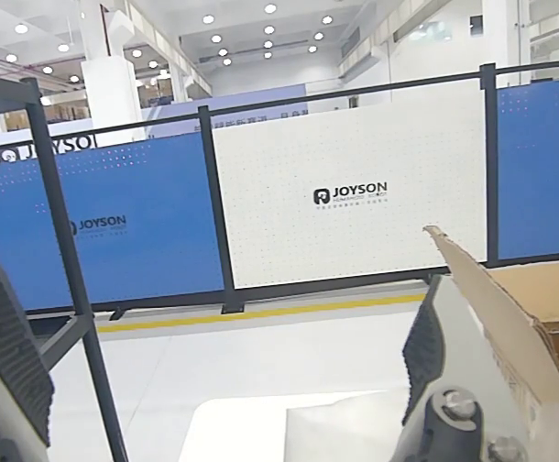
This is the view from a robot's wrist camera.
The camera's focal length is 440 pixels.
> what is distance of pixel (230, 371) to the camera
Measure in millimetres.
1873 mm
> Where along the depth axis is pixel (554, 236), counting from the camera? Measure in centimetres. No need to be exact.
262 cm
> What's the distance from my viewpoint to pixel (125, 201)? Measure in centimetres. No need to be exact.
244 cm
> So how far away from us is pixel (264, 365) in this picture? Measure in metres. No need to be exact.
1.92 m
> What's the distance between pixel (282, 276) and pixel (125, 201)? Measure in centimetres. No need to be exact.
102 cm
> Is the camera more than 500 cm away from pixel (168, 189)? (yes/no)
No
